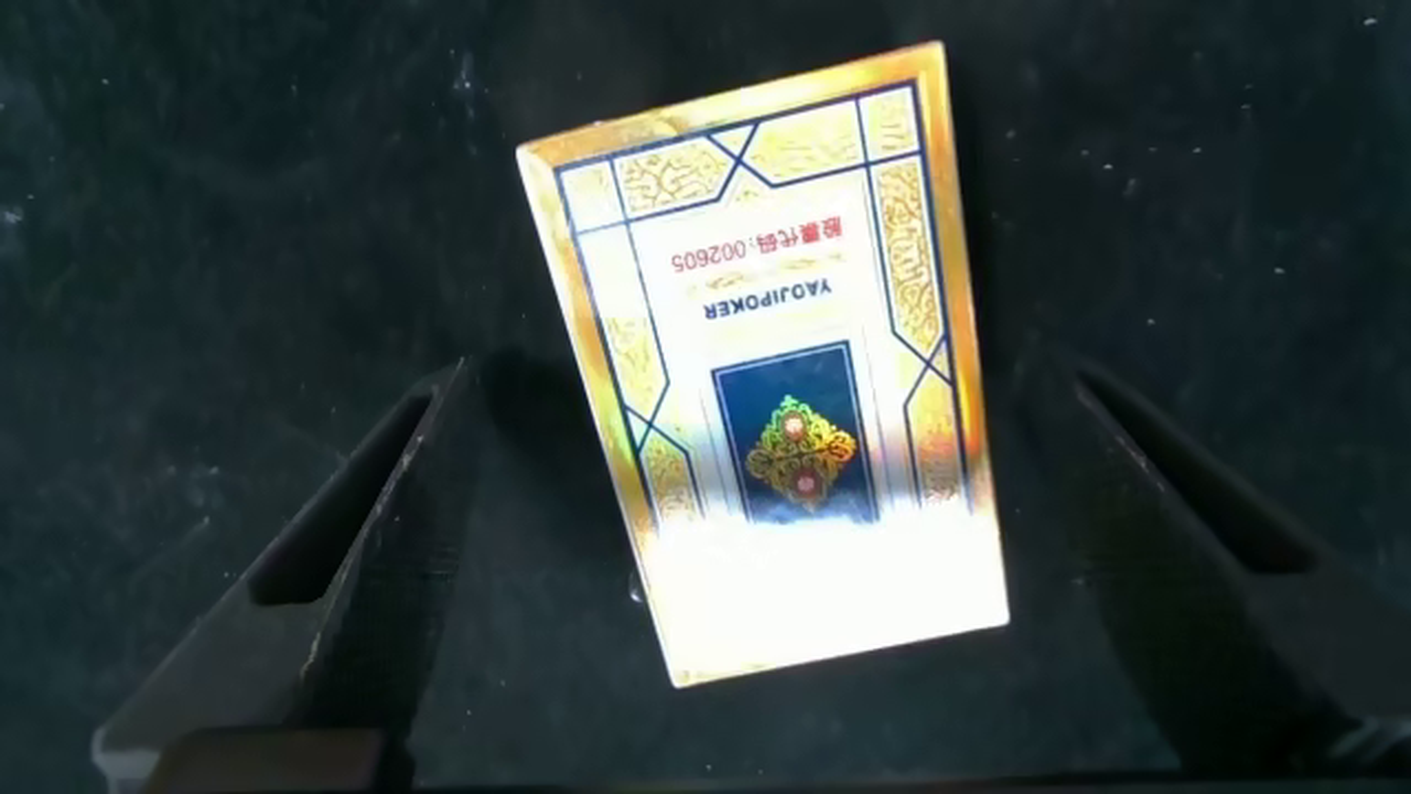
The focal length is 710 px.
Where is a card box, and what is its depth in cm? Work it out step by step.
Position in the image: (768, 365)
Endpoints: (727, 93), (860, 649)
Span in pixels = sqrt((860 - 727)**2 + (649 - 93)**2) = 572 px
Actual span ~ 9.6 cm
Distance from the camera = focal length * actual span / span in pixels = 710 * 9.6 / 572 = 11.9 cm
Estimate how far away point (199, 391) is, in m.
0.127
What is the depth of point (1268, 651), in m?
0.064
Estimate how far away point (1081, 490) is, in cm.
9.6
